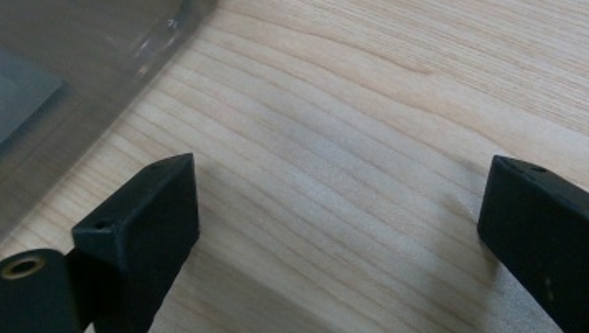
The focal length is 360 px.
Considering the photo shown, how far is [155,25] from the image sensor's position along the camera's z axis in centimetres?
13.8

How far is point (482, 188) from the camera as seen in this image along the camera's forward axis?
0.105m

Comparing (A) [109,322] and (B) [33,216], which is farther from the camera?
(B) [33,216]

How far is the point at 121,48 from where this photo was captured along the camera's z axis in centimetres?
13.3

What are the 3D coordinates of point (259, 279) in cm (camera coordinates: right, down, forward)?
(-0.9, 3.0, 9.5)

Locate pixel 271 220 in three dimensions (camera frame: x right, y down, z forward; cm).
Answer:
(-0.6, 1.5, 10.3)

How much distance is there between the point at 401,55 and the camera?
12.9 centimetres

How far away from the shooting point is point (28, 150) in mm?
114

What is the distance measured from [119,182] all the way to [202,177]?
0.025 meters

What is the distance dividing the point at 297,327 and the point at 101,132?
86mm

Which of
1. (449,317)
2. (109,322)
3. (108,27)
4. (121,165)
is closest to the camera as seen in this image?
(109,322)

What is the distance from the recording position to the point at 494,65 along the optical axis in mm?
126

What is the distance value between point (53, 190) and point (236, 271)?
0.202 feet

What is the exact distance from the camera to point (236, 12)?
141 millimetres

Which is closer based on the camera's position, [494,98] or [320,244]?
[320,244]

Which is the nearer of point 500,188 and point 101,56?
point 500,188

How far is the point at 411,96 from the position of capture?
12.1 centimetres

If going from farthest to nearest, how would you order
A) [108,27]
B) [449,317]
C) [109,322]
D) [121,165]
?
[108,27] → [121,165] → [449,317] → [109,322]

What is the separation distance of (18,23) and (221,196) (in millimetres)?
111

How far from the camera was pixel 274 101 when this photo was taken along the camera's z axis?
0.121 m

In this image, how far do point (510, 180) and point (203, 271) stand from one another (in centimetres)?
7.8

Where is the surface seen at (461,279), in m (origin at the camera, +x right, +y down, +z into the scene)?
(0.044, 0.030, 0.094)

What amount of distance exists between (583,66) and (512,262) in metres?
0.093
